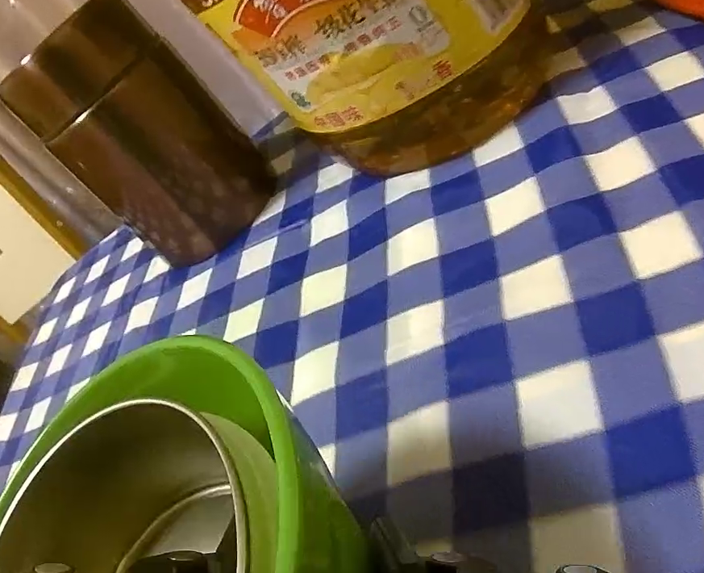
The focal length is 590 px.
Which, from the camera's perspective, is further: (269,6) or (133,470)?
(269,6)

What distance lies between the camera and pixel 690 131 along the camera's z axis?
9.48 inches

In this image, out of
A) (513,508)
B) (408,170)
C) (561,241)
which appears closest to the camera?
(513,508)

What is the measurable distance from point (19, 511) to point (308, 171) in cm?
32.2

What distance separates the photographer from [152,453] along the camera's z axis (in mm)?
156

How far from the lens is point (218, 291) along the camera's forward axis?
38.4 centimetres

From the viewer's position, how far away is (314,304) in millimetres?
316

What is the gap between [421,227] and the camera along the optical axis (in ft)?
1.002

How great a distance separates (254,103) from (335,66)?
1181 mm

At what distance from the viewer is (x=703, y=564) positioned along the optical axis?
13.4 cm

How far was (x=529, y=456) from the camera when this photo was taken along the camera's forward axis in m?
0.189

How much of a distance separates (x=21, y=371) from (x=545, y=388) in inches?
19.22

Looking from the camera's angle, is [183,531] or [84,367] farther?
[84,367]

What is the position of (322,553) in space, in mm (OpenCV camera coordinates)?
(-5, 45, 96)

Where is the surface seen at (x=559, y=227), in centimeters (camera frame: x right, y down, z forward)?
(8.9, -2.7, 25.1)

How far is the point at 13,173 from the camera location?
1158 millimetres

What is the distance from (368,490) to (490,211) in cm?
14.3
